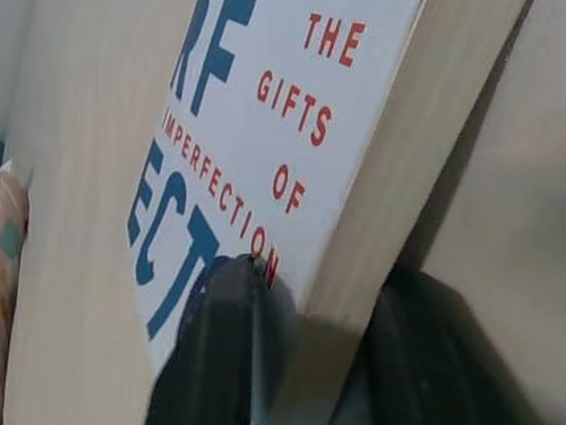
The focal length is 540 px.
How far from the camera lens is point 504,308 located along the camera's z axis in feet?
0.257

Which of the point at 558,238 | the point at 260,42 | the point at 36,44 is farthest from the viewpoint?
the point at 36,44

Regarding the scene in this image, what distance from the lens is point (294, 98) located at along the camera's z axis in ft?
0.345

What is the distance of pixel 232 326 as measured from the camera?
0.076 m

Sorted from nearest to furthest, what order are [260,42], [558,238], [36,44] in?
[558,238] < [260,42] < [36,44]

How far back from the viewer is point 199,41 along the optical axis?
0.569 ft

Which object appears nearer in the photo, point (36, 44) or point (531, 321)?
point (531, 321)

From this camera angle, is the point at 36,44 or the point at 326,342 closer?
the point at 326,342

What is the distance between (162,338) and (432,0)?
0.354 feet

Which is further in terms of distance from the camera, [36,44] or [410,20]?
[36,44]

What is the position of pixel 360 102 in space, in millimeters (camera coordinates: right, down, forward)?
(12, -17, 85)

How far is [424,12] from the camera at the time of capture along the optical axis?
7.7cm

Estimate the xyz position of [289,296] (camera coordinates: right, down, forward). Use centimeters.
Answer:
(0.1, 1.4, 8.8)

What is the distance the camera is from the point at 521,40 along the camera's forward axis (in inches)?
3.08

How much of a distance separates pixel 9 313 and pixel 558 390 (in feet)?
2.360

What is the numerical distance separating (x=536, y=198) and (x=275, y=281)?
0.042 m

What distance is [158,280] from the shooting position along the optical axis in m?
0.160

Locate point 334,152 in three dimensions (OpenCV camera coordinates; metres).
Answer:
(0.008, -0.010, 0.088)

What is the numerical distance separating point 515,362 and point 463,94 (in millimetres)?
39

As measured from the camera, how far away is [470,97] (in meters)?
0.081

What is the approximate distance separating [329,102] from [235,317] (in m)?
0.040

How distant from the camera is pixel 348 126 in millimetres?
86
